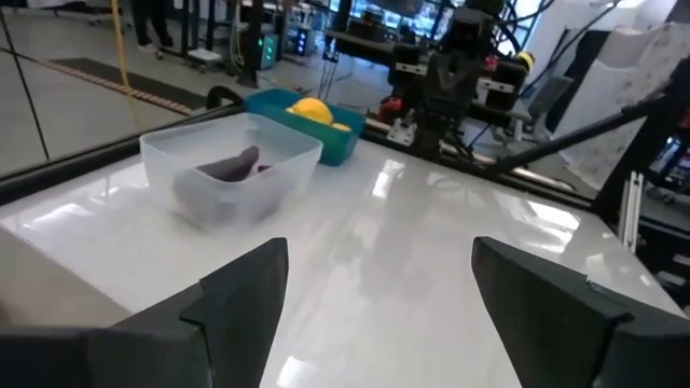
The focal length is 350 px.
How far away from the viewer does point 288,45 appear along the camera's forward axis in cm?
515.8

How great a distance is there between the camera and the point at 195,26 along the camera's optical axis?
4046mm

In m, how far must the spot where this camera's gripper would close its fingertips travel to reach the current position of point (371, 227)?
0.330

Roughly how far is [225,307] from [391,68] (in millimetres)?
520

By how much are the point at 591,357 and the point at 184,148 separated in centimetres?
41.8

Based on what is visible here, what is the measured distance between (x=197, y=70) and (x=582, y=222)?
4258mm

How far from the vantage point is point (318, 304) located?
307 millimetres

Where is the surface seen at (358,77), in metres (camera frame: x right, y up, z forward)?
(0.148, 1.691, 4.912)

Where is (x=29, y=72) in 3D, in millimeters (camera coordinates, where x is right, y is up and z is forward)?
(-2552, 998, 2776)

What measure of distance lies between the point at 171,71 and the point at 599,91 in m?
4.668

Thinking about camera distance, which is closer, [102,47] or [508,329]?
[508,329]

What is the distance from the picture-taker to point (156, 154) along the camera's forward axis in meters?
0.336

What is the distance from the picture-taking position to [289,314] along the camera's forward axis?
290mm

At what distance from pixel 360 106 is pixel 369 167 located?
135.91 inches

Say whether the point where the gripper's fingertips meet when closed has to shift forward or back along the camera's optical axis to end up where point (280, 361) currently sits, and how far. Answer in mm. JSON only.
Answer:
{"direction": "forward", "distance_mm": 142}

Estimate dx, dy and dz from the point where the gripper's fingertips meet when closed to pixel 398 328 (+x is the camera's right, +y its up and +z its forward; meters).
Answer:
(0.034, -0.096, 0.196)

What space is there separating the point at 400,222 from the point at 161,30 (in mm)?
4557

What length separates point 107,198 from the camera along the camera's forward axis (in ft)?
1.174

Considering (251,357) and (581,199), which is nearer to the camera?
(251,357)

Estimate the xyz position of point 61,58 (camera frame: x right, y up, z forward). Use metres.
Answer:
(-2.678, 1.297, 3.236)

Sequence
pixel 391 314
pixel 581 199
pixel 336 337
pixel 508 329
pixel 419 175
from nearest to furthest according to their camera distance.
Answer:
pixel 508 329 → pixel 336 337 → pixel 391 314 → pixel 419 175 → pixel 581 199

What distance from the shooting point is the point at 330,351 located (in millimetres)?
268

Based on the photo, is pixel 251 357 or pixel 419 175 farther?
pixel 419 175

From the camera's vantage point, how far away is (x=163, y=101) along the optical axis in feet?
9.607

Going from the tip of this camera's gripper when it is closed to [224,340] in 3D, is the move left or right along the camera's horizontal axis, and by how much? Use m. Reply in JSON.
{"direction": "left", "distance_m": 0.033}

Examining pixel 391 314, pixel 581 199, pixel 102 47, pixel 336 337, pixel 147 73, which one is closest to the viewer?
pixel 336 337

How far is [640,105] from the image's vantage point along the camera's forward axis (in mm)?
585
